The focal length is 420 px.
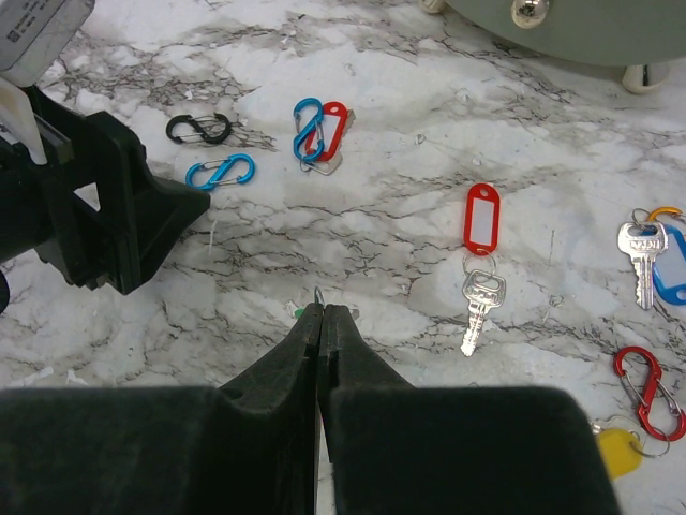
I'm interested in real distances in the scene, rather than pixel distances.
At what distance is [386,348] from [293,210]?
0.367 ft

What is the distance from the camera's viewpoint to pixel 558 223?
26.3cm

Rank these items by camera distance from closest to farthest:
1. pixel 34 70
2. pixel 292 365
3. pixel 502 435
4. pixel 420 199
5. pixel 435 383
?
1. pixel 502 435
2. pixel 292 365
3. pixel 34 70
4. pixel 435 383
5. pixel 420 199

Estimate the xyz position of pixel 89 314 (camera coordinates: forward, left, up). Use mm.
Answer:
(294, 180, -39)

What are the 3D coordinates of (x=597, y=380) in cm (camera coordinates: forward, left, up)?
(23.8, -14.4, -6.9)

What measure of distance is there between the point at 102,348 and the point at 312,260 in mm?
157

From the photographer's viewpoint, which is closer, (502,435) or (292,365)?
(502,435)

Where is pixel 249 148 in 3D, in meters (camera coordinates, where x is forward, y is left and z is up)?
(0.310, 0.070, 0.081)

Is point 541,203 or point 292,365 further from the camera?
point 541,203

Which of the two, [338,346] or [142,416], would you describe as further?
[338,346]

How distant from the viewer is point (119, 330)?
288 mm

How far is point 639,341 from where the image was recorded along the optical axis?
0.240 m

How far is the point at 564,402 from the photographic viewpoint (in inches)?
1.33

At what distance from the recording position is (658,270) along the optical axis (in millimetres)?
246

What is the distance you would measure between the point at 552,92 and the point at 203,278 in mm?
271

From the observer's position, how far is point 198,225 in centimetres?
29.9

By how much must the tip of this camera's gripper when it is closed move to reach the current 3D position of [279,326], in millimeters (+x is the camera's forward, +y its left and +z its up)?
(123, 36, -25)

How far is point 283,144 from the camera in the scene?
0.306 metres

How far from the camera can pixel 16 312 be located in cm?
30.3

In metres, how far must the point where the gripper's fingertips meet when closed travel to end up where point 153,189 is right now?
0.125

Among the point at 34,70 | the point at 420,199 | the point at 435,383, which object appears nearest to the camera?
the point at 34,70

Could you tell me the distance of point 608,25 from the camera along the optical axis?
23.2cm

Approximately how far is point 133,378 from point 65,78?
26.1cm

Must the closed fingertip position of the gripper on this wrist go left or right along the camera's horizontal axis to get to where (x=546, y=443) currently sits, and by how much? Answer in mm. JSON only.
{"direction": "right", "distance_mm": 22}

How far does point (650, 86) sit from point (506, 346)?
7.47 inches

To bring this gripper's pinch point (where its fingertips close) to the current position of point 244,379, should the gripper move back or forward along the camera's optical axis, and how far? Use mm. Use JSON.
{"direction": "back", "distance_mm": 67}

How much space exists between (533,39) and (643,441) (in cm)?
24.7
